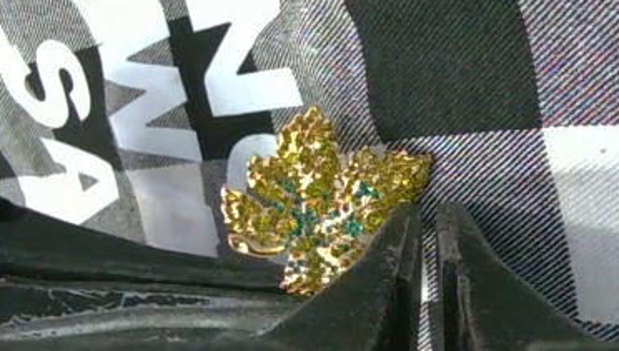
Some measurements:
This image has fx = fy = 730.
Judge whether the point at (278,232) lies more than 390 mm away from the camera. No.
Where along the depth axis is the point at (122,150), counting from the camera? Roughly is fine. I'd estimate 22 cm.
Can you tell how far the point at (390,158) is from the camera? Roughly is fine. Depth: 15 cm.
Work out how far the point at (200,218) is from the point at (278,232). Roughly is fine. Somewhere around 5 cm.
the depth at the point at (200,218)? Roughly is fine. The depth is 21 cm.
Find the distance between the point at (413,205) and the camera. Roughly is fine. About 14 cm from the camera.
